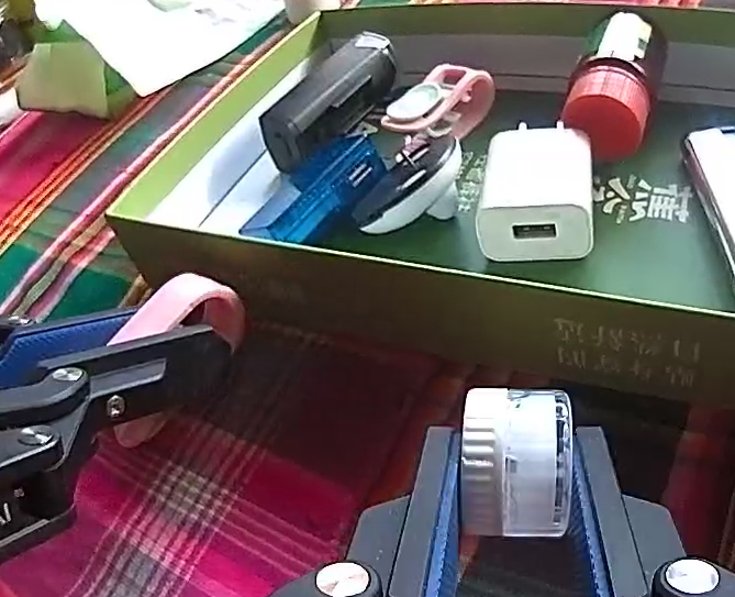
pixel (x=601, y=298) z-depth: 5 inches.
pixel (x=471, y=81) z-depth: 9 inches.
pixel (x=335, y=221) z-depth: 9 inches.
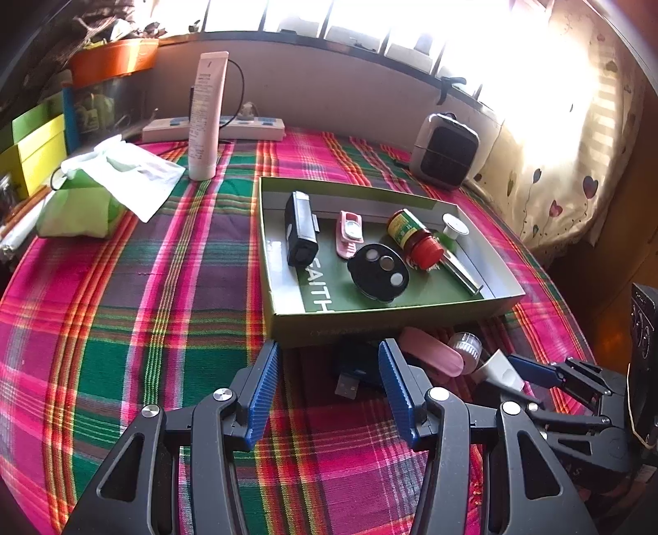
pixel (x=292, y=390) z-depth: 5 inches.
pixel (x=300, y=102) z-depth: 18 inches.
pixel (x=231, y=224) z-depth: 8 inches.
